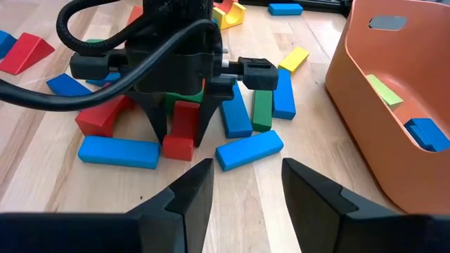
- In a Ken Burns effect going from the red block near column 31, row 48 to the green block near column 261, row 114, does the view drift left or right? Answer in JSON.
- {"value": "right"}
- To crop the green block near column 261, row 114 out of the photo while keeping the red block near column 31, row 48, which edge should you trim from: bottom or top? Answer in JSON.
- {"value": "bottom"}
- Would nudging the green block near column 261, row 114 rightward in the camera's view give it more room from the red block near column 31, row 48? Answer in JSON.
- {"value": "yes"}
